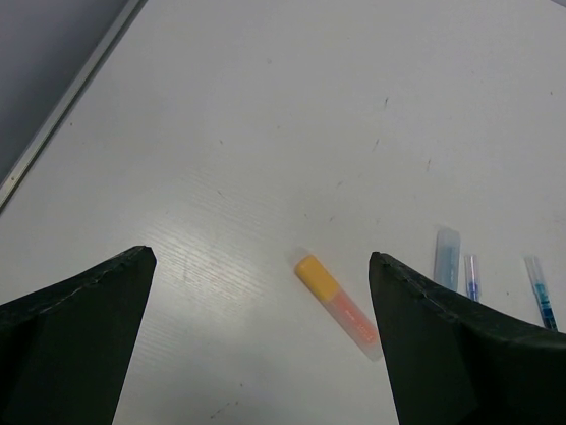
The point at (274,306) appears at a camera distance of 0.38 meters.
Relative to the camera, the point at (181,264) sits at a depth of 0.38 meters.
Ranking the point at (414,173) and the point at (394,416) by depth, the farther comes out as the point at (414,173).
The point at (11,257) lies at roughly 0.35 meters from the camera.
